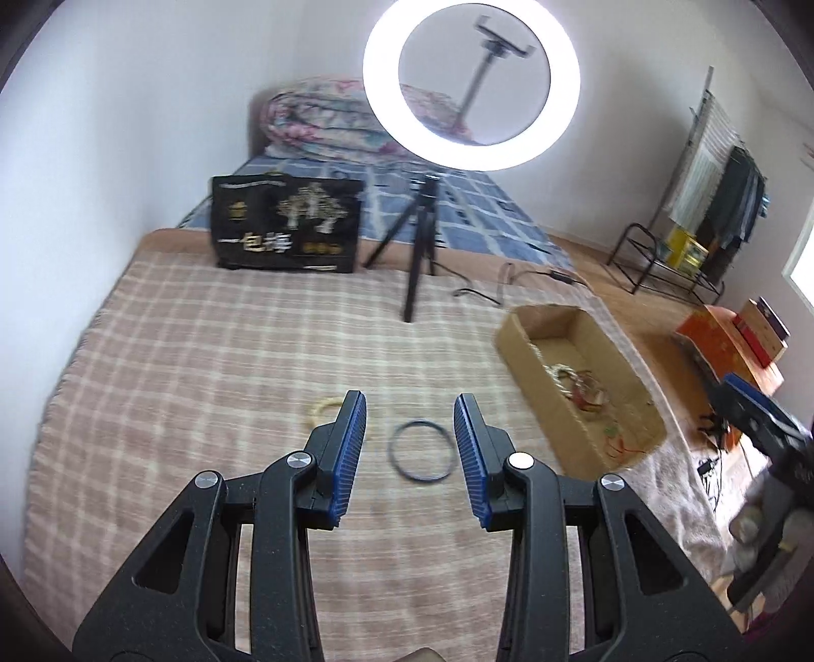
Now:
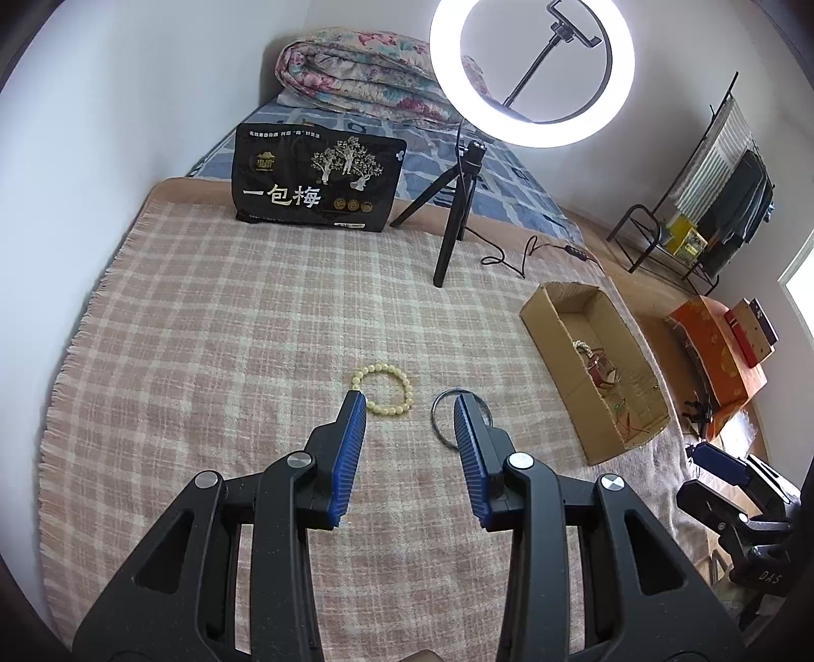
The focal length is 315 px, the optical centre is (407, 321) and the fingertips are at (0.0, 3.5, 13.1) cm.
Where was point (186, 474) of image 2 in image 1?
[154, 490]
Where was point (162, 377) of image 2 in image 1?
[140, 404]
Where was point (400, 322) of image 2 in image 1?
[362, 356]
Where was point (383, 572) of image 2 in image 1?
[335, 599]
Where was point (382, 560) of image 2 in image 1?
[335, 588]
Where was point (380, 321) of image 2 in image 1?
[342, 356]
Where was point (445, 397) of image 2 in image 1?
[405, 428]
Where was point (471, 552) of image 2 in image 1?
[430, 586]
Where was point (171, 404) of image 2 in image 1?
[146, 427]
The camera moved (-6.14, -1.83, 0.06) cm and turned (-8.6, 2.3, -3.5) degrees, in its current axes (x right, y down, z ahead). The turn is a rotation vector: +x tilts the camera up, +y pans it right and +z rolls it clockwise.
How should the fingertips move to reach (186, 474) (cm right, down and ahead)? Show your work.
In image 1: (154, 490)
Lens distortion: too large to triangulate
Depth by eye: about 19.7 cm
Right of the camera: about -19.1 cm
Down from the camera: about 13.2 cm
Offset = (right, down, depth) - fingertips = (-19.1, 13.2, 19.7) - (0.0, 3.5, 13.1) = (-19.1, 9.7, 6.6) cm
If I closed now, would that point be between the fingertips? no
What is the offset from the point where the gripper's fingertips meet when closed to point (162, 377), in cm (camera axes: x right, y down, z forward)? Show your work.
In image 1: (140, 404)
Lens distortion: too large to triangulate
Depth by eye: about 23.4 cm
Right of the camera: about -24.0 cm
Down from the camera: about 5.5 cm
Offset = (right, down, depth) - fingertips = (-24.0, 5.5, 23.4) - (0.0, 3.5, 13.1) = (-24.0, 2.0, 10.3) cm
If I closed now, would that point be between the fingertips? no
